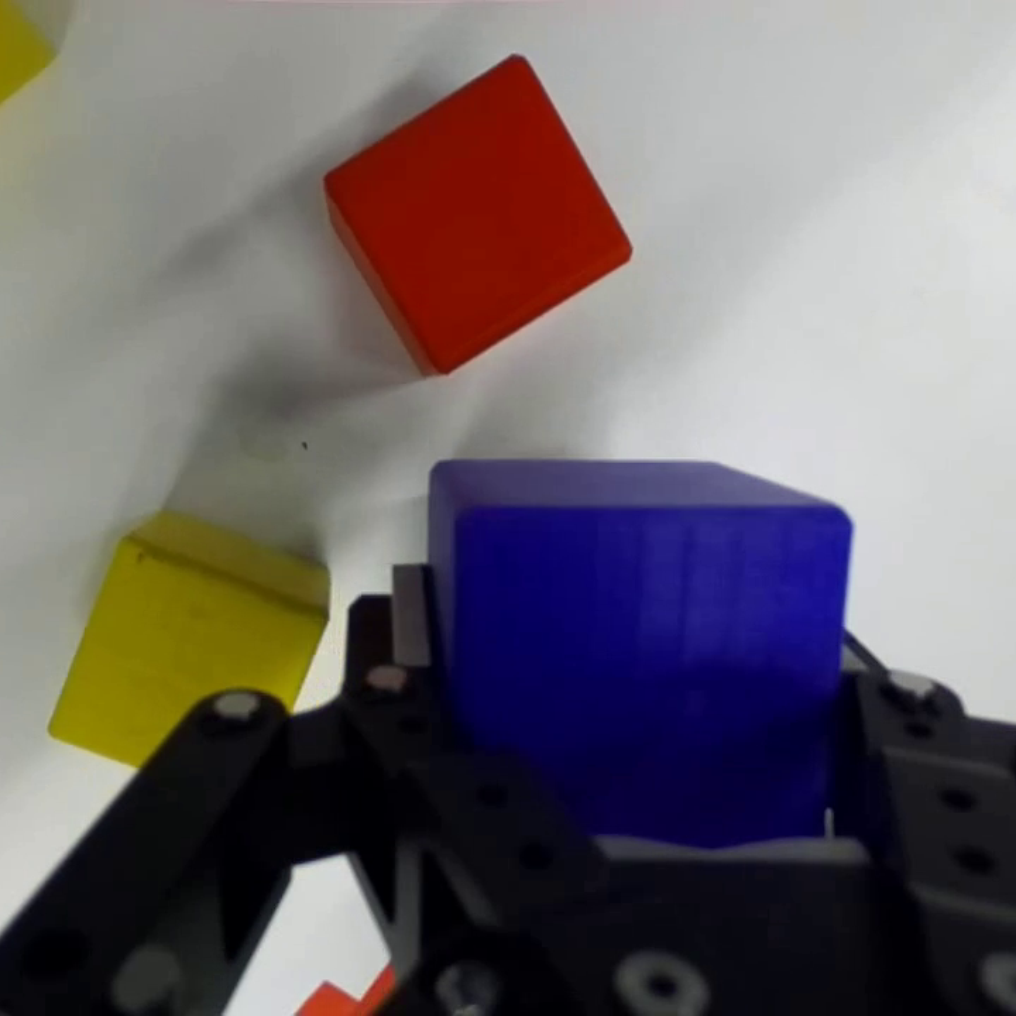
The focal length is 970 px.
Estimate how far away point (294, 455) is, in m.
0.258
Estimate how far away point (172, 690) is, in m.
0.214
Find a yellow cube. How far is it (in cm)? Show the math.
Position in the image: (209, 611)
Endpoints: (91, 615), (296, 692)
Apparent span = sqrt((296 - 91)^2 + (692 - 615)^2) = 219 px
Actual span: about 4.8 cm
Distance from the camera = focal length * actual span / apparent span = 970 * 4.8 / 219 = 21.3 cm
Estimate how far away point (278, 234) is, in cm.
25.1
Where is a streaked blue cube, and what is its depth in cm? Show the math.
Position in the image: (635, 576)
Endpoints: (443, 638), (839, 663)
Apparent span = sqrt((839 - 443)^2 + (663 - 638)^2) = 397 px
Actual span: about 5.2 cm
Distance from the camera = focal length * actual span / apparent span = 970 * 5.2 / 397 = 12.7 cm
